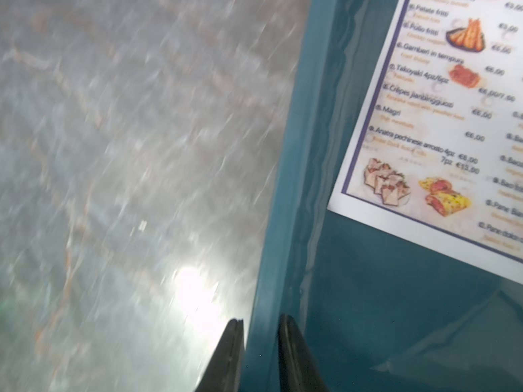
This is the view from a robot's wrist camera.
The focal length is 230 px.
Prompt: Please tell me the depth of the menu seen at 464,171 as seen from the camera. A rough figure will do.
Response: Depth: 12 centimetres.

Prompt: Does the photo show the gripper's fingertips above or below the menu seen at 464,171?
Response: In the photo, the gripper's fingertips are below the menu seen at 464,171.

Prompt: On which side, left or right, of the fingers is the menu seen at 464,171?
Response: Right, I think.

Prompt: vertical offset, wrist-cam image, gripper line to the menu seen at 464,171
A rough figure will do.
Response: Just 5 centimetres up.

